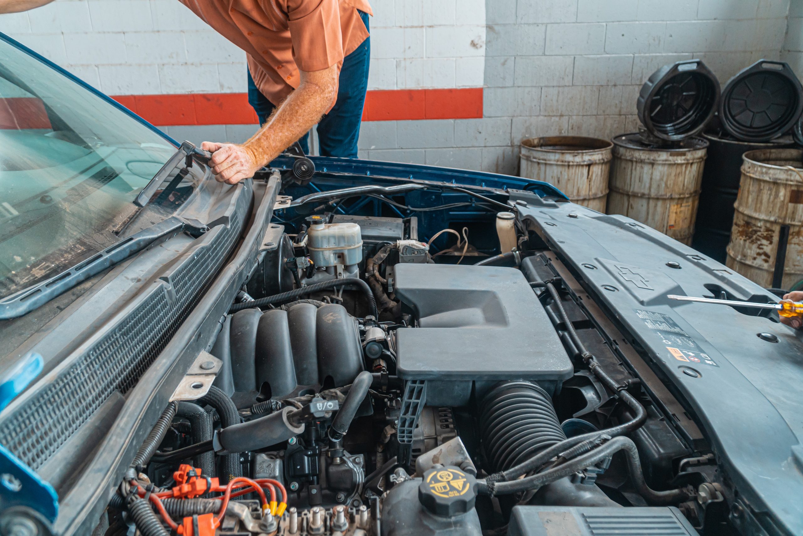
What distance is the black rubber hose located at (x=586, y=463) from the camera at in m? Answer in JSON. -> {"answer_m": 0.934}
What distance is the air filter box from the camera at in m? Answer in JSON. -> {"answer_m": 1.128}
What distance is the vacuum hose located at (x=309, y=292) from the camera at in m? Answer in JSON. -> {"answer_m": 1.405}
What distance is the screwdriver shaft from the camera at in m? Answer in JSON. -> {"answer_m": 1.202}
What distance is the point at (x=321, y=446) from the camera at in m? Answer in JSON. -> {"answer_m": 1.093}
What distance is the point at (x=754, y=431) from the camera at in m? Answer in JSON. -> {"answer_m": 0.934}
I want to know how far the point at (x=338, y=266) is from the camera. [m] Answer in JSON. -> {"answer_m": 1.548}
